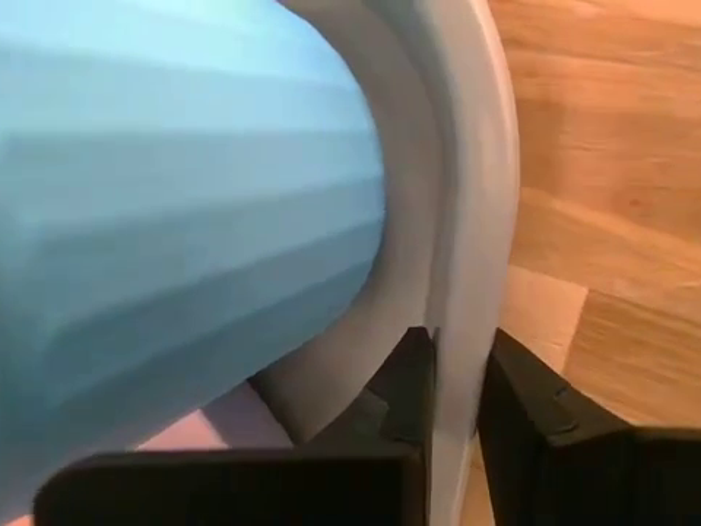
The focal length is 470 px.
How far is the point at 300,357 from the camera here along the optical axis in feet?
0.437

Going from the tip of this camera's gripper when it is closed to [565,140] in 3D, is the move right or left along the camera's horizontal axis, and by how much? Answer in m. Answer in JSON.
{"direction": "right", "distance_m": 0.021}

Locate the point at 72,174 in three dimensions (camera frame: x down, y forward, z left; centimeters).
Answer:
(-1.1, 6.6, 3.6)

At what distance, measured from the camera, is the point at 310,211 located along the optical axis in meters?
0.095

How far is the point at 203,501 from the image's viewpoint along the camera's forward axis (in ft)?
0.120

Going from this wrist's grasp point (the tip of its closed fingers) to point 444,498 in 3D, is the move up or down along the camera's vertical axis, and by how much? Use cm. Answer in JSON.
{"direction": "down", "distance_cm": 3.3}

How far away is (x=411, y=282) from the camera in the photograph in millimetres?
112

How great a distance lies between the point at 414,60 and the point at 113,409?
0.081 m

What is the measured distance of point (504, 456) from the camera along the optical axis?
7.2 cm

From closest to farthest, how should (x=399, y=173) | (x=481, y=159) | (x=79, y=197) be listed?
(x=79, y=197) → (x=481, y=159) → (x=399, y=173)

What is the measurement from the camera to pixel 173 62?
78mm

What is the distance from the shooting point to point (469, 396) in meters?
0.089

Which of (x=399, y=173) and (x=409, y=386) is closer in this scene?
(x=409, y=386)

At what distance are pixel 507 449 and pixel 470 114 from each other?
2.29 inches

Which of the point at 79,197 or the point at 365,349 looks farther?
the point at 365,349

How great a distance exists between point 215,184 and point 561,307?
0.073m

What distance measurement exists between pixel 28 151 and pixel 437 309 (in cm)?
7.1

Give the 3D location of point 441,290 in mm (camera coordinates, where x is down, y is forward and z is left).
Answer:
(6, 96, -19)

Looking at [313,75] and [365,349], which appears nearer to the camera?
[313,75]

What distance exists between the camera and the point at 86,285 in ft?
0.221

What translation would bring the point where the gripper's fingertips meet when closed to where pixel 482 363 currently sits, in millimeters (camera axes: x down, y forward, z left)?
(0, -22, -2)

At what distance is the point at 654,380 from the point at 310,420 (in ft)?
0.296

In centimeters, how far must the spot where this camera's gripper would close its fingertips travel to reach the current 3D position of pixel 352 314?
2.7

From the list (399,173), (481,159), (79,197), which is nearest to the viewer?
(79,197)

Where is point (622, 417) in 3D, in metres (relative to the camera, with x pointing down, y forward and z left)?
(0.035, 0.100, -0.061)

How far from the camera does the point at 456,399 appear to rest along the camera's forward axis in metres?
0.091
